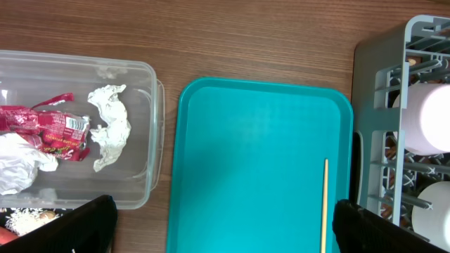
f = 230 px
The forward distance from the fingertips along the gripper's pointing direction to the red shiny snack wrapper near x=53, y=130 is 9 in.
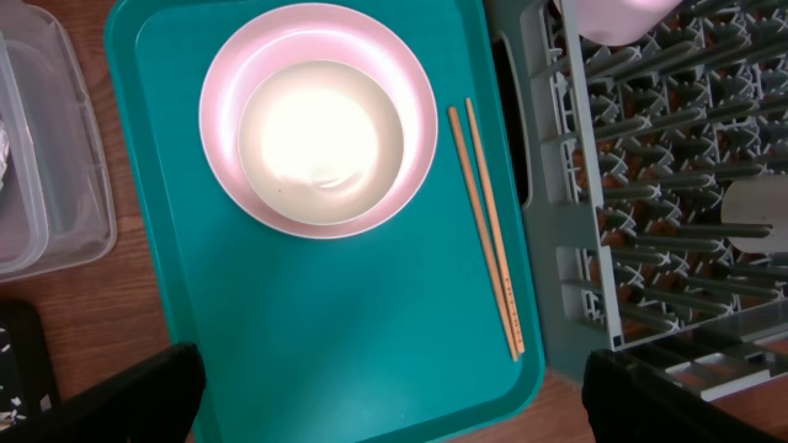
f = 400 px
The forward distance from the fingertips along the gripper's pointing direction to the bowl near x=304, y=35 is 11 in.
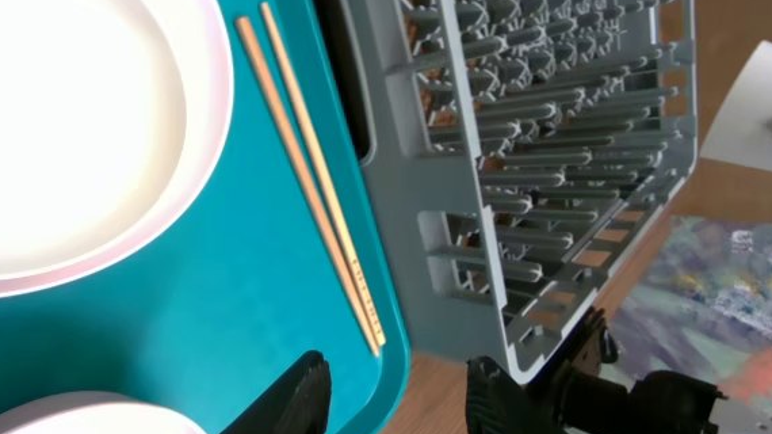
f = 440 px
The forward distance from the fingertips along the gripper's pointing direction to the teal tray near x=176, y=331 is 4 in.
